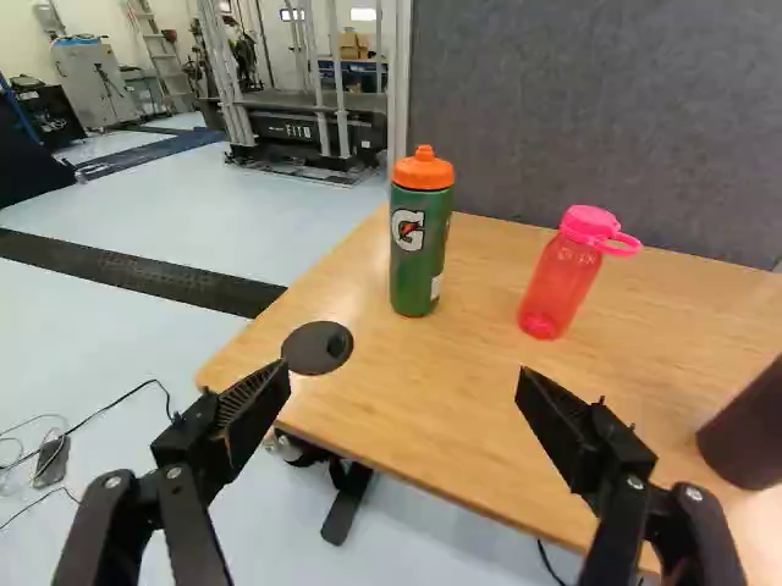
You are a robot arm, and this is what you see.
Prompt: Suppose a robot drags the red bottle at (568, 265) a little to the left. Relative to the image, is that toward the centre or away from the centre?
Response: toward the centre

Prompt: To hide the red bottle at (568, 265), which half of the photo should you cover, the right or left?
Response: right

